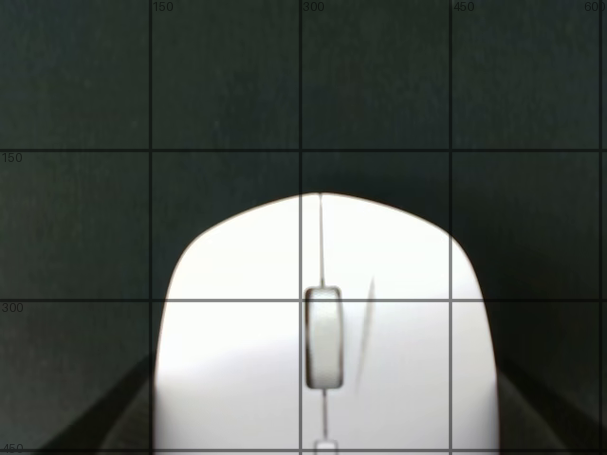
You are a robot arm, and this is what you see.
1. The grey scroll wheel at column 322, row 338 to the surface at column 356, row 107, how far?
approx 45 mm
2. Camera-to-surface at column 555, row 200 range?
112 mm.
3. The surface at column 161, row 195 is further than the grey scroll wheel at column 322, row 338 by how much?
21 mm farther.
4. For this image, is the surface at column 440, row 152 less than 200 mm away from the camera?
yes
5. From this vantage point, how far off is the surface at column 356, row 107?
About 109 mm.
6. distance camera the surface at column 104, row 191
I'd say 112 mm.
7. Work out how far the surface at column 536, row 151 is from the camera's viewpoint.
Looks like 111 mm.
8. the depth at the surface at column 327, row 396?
The depth is 91 mm.
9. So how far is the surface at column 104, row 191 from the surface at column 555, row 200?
Approximately 88 mm.
